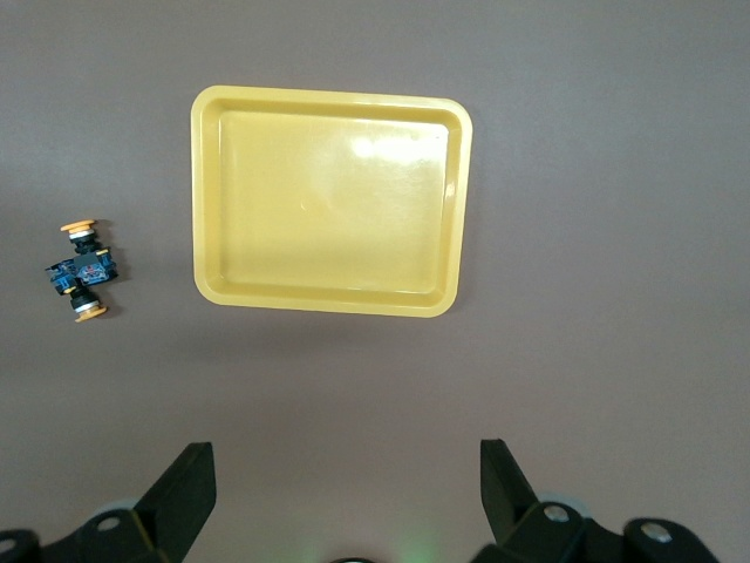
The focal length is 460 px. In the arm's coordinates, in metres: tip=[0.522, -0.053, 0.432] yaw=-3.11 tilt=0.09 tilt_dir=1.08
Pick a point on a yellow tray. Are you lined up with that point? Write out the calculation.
Yellow tray: at (329, 299)
Spot straight below the gripper: (381, 264)
Offset right in the picture: about -0.065 m
Offset up in the picture: about -0.042 m
Picture right, in the arm's axes = (cos(yaw), sin(yaw)) = (cos(-3.11), sin(-3.11)) = (-1.000, -0.032)
Picture up, in the arm's axes = (-sin(yaw), cos(yaw)) = (0.032, -1.000)
Move = offset right * picture right + offset up * picture up = -0.065 * (-1.000, -0.032) + (-0.042) * (0.032, -1.000) = (0.064, 0.044) m
New position = tip + move = (0.522, -0.053) + (0.064, 0.044) = (0.586, -0.009) m
Length of the move = sqrt(0.064^2 + 0.044^2) = 0.078 m
Lined up (within 0.02 m)? 0.078 >= 0.02, so no
